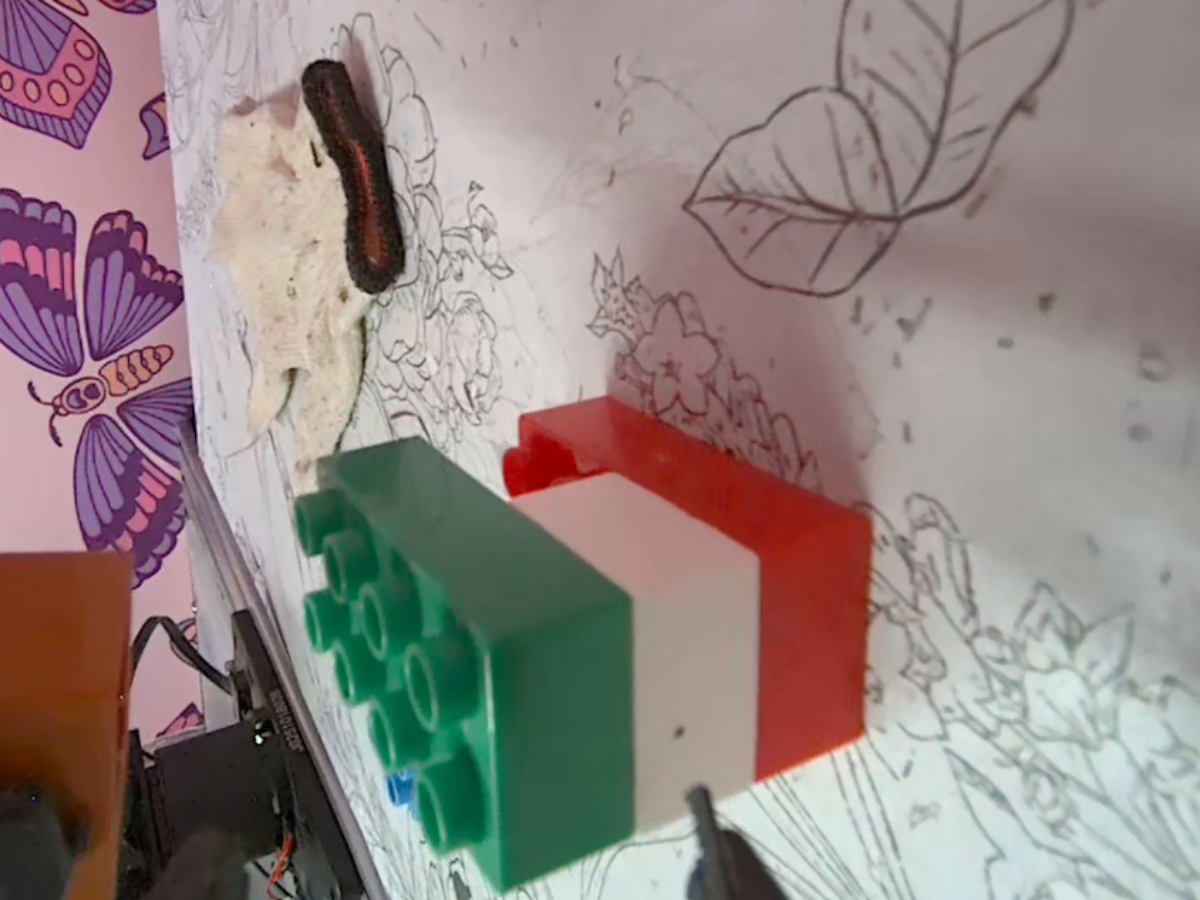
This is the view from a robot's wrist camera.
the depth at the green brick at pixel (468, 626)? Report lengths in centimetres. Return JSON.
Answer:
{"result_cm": 10.9}
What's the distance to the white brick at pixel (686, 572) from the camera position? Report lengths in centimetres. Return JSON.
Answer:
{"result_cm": 11.6}
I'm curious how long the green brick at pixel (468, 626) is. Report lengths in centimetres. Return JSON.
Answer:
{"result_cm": 6.5}
